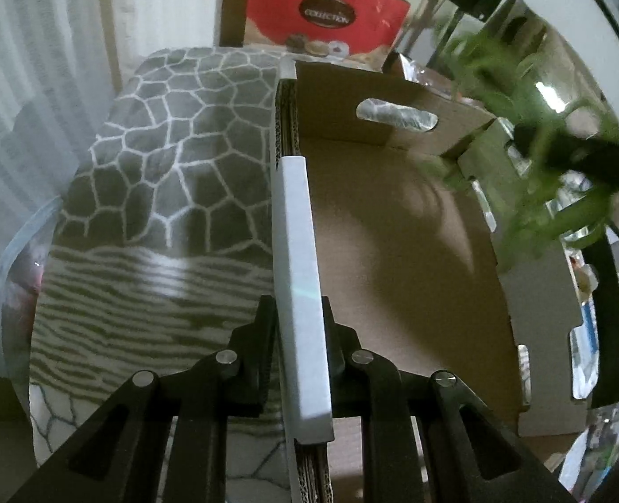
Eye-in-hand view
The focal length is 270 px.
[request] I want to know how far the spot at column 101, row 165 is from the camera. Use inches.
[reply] 5.3 inches.
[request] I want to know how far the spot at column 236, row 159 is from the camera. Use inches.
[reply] 6.3 inches.
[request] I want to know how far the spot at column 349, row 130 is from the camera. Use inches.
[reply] 6.7 inches.
